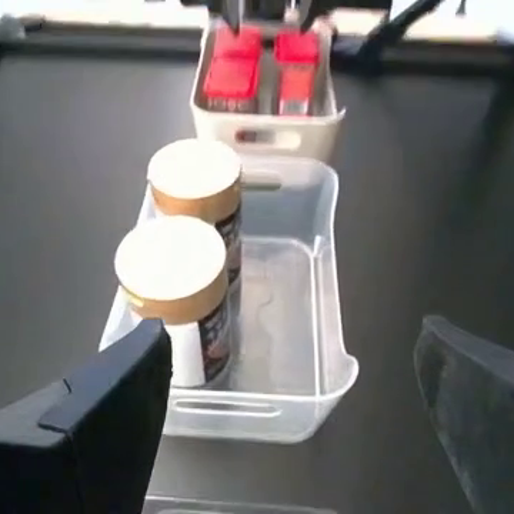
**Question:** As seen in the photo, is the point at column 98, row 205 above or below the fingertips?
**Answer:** Above

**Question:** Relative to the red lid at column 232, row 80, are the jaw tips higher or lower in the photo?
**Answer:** Lower

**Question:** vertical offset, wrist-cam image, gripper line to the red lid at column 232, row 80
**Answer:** 6.7 cm up

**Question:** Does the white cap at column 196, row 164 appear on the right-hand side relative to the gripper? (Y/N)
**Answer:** N

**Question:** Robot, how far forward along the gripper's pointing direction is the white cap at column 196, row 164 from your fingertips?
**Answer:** 20.8 cm

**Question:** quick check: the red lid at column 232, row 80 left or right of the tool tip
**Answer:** Left

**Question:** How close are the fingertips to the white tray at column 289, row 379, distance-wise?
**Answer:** 23.1 cm

